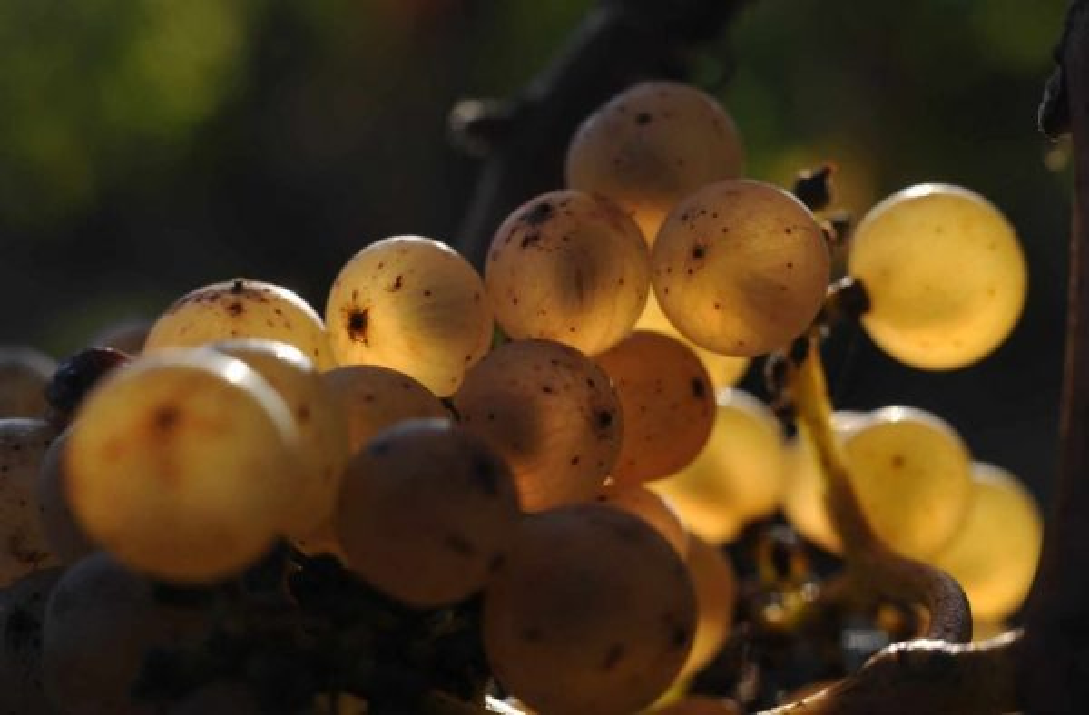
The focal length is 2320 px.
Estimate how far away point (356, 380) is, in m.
0.166
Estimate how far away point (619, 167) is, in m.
0.195
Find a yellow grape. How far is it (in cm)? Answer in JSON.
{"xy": [182, 465], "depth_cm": 14.1}
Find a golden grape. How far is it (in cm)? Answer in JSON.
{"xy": [939, 276], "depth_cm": 20.2}
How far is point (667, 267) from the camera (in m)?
0.186
